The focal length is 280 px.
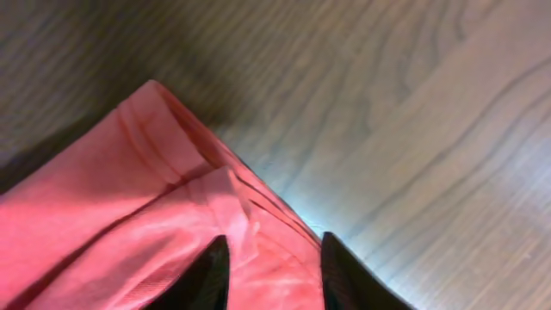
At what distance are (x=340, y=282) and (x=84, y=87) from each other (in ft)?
0.430

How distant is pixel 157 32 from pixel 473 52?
0.190 meters

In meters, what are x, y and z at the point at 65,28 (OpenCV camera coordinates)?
(-0.090, -0.054, 0.119)

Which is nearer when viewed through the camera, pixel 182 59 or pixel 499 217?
pixel 182 59

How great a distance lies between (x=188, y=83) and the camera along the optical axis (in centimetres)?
13.6

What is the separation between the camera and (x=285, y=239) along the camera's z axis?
15.7cm

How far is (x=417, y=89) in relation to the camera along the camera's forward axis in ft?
0.563

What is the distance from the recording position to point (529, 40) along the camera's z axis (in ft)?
0.619

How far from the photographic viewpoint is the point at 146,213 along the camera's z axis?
13.7 centimetres

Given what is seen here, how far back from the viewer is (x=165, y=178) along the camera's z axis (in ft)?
0.450

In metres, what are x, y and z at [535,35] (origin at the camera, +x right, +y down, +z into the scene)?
(0.179, -0.080, 0.189)

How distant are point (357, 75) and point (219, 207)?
106 mm

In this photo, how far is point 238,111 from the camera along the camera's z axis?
0.145 m

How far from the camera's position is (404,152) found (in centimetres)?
17.7

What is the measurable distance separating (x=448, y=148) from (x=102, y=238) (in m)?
0.211

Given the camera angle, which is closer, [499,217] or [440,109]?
[440,109]

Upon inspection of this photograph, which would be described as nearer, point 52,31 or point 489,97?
point 52,31

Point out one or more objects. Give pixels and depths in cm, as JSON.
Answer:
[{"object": "clothes", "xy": [129, 214], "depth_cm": 13.6}]
